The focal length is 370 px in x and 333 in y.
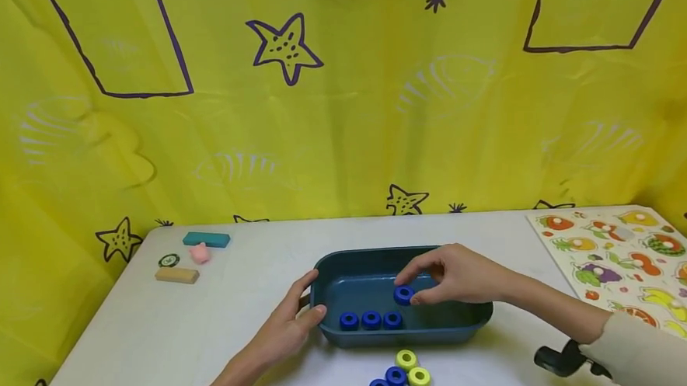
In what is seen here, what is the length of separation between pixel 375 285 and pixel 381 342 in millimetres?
105

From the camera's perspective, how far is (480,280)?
0.431m

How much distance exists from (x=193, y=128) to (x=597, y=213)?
0.734m

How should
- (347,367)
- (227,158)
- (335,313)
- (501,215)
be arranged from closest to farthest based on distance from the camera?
1. (347,367)
2. (335,313)
3. (227,158)
4. (501,215)

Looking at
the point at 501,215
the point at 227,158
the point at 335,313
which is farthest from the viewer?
the point at 501,215

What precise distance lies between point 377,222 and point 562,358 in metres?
0.395

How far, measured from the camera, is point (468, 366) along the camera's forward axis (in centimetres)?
48.1

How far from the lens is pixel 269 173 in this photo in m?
0.673

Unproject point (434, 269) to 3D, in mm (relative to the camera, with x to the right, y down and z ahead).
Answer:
(123, 116, 498)

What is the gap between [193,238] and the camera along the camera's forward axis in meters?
0.708

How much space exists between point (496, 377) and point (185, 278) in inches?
20.31

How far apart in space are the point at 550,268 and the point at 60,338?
0.775 meters

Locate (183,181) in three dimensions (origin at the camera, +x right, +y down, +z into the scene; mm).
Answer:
(-304, -23, 685)

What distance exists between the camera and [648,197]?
725mm

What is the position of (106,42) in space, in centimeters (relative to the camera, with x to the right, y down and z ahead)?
(-31.9, -22.4, 49.7)

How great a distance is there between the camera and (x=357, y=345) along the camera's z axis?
505 millimetres

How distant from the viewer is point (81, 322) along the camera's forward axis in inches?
22.19

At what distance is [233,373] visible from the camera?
39.6 cm

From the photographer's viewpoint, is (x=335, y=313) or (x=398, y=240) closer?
(x=335, y=313)

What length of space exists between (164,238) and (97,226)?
0.396 ft

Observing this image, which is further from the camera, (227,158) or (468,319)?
(227,158)

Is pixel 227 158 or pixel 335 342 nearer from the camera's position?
pixel 335 342

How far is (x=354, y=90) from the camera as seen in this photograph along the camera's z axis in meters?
0.569
